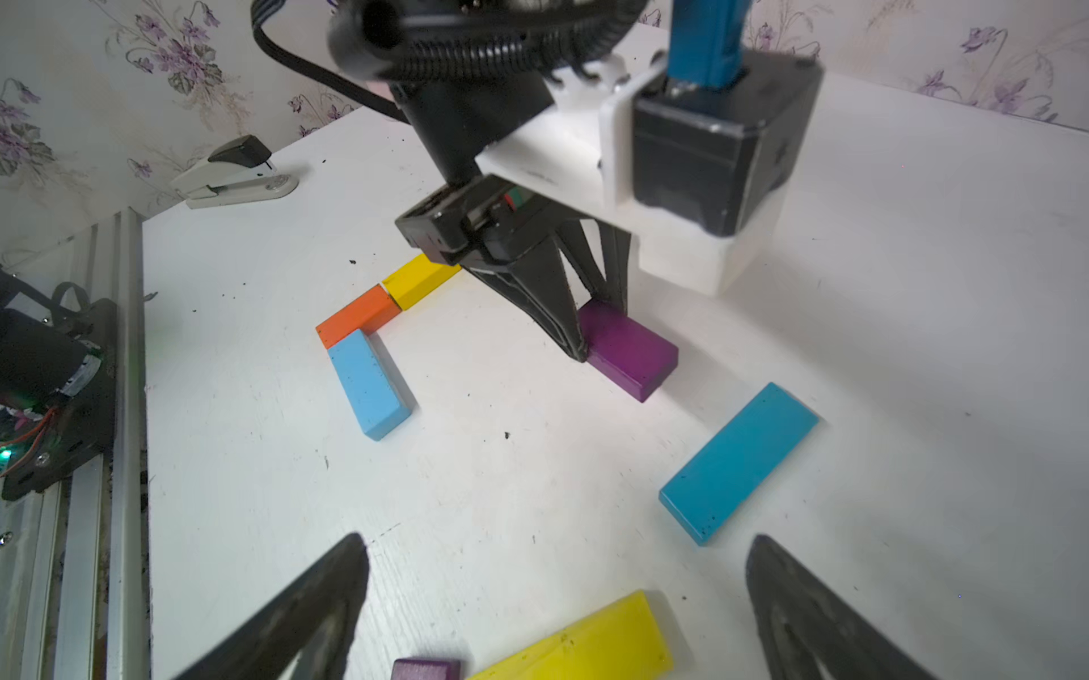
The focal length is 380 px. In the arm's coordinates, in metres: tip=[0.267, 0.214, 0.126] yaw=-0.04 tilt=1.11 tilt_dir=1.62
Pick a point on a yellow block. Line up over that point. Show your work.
Yellow block: pixel (614, 645)
Where the gripper would land: (588, 598)
Error right in the image ≈ 0.012 m
Error up in the image ≈ -0.018 m
Image right, in the arm's axes = (cos(yaw), sin(yaw)) = (cos(-0.04), sin(-0.04)) = (0.999, -0.040)
Image up, in the arm's axes = (-sin(yaw), cos(yaw)) = (0.040, 0.999)
Move = error right * image right + error up * image up = 0.012 * (0.999, -0.040) + (-0.018) * (0.040, 0.999) = (0.011, -0.018) m
Goal = tip + move = (0.267, 0.214) + (0.011, -0.018) = (0.278, 0.196) m
Length of the move = sqrt(0.011^2 + (-0.018)^2) = 0.021 m
Already lined up (within 0.02 m)? 0.021 >= 0.02, so no
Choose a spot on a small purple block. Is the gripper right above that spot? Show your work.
Small purple block: pixel (633, 355)
Where the gripper would land: (588, 598)
Error right in the image ≈ 0.033 m
Error up in the image ≈ 0.097 m
Image right, in the arm's axes = (cos(yaw), sin(yaw)) = (cos(-0.04), sin(-0.04)) = (0.999, -0.040)
Image up, in the arm's axes = (-sin(yaw), cos(yaw)) = (0.040, 0.999)
Move = error right * image right + error up * image up = 0.033 * (0.999, -0.040) + 0.097 * (0.040, 0.999) = (0.037, 0.096) m
Goal = tip + move = (0.267, 0.214) + (0.037, 0.096) = (0.304, 0.310) m
Length of the move = sqrt(0.037^2 + 0.096^2) = 0.103 m
Lined up (within 0.02 m)? 0.103 >= 0.02, so no
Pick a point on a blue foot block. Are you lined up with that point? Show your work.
Blue foot block: pixel (712, 485)
Where the gripper would land: (588, 598)
Error right in the image ≈ 0.067 m
Error up in the image ≈ 0.045 m
Image right, in the arm's axes = (cos(yaw), sin(yaw)) = (cos(-0.04), sin(-0.04)) = (0.999, -0.040)
Image up, in the arm's axes = (-sin(yaw), cos(yaw)) = (0.040, 0.999)
Move = error right * image right + error up * image up = 0.067 * (0.999, -0.040) + 0.045 * (0.040, 0.999) = (0.069, 0.042) m
Goal = tip + move = (0.267, 0.214) + (0.069, 0.042) = (0.336, 0.256) m
Length of the move = sqrt(0.069^2 + 0.042^2) = 0.081 m
Lined up (within 0.02 m)? 0.081 >= 0.02, so no
